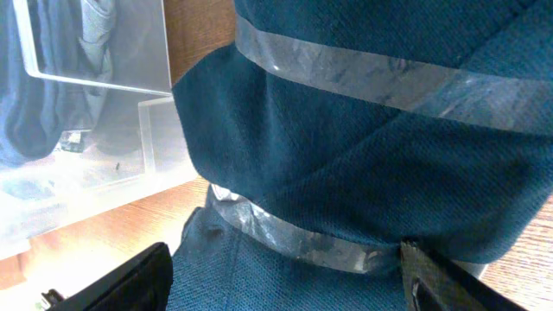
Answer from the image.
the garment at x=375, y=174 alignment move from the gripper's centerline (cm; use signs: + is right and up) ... [2.8, 3.4]
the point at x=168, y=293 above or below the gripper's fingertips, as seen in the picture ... below
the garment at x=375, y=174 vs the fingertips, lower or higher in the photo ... higher
